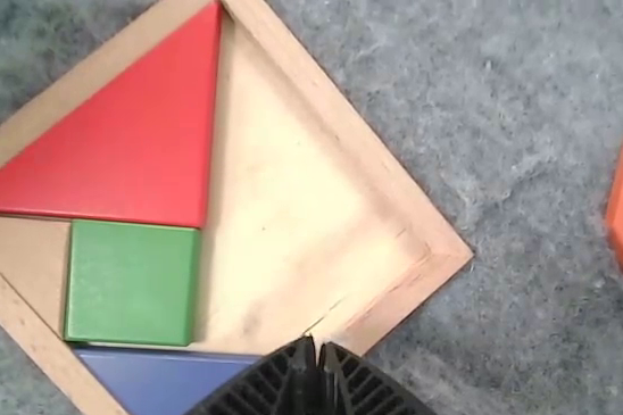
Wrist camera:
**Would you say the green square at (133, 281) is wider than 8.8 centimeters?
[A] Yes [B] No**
B

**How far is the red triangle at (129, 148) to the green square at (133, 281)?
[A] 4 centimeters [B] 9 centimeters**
A

